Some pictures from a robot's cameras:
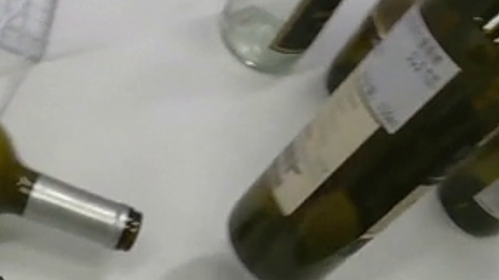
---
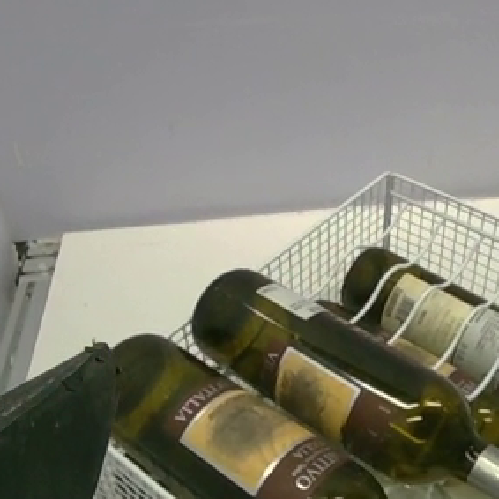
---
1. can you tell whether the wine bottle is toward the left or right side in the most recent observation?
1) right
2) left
1) right
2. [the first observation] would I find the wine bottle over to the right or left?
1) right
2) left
1) right
